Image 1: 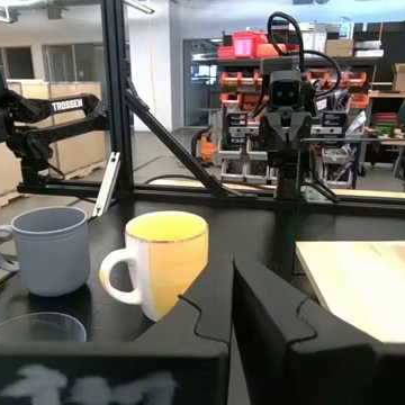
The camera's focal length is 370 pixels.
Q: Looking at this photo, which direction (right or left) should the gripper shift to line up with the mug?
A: Left.
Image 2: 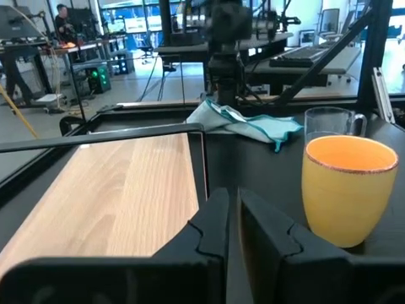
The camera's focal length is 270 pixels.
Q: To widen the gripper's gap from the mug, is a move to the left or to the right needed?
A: Left.
